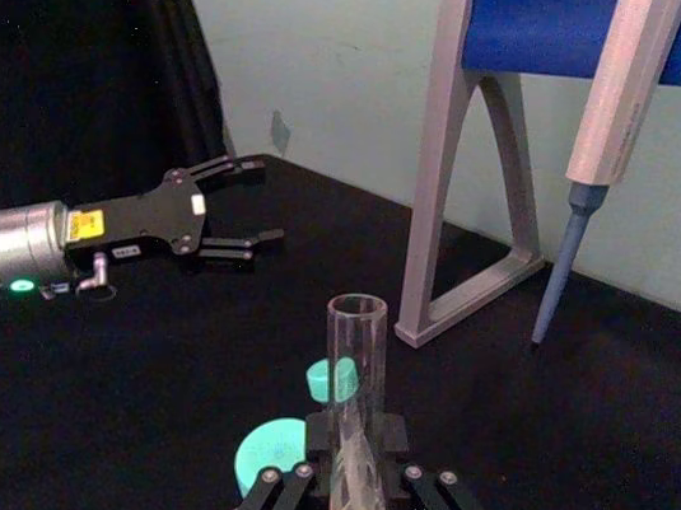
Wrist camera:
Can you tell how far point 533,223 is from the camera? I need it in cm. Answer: 43.9 centimeters
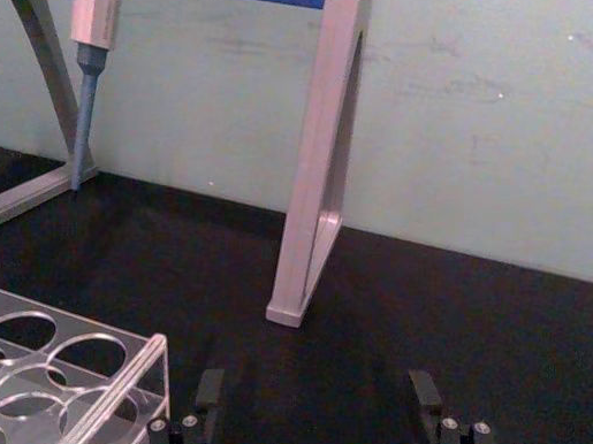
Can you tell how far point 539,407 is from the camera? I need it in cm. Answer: 28.2 centimeters
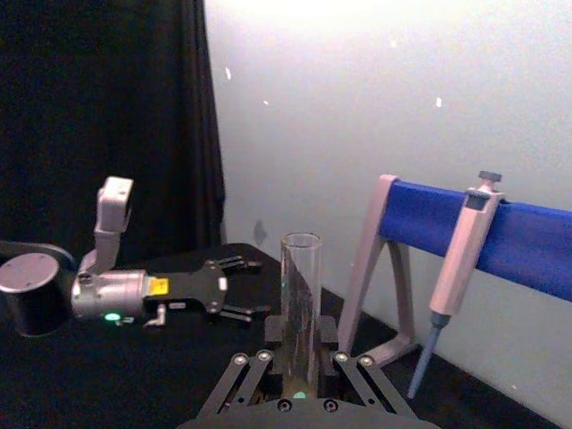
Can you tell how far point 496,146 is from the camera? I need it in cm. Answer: 41.7 centimeters
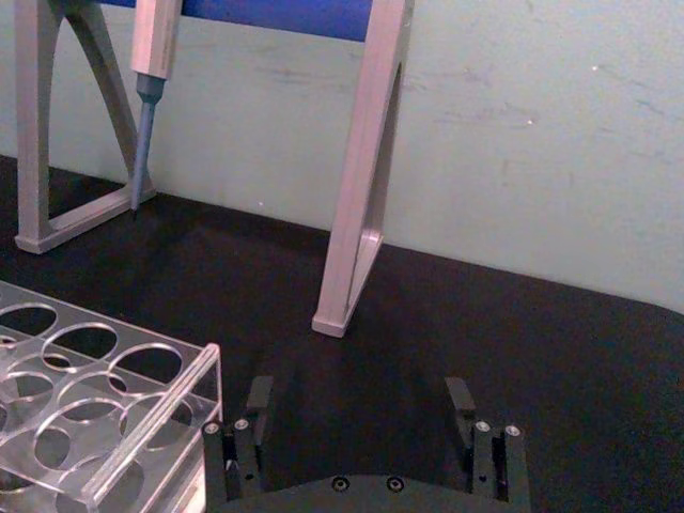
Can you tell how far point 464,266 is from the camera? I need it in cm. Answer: 44.9 centimeters
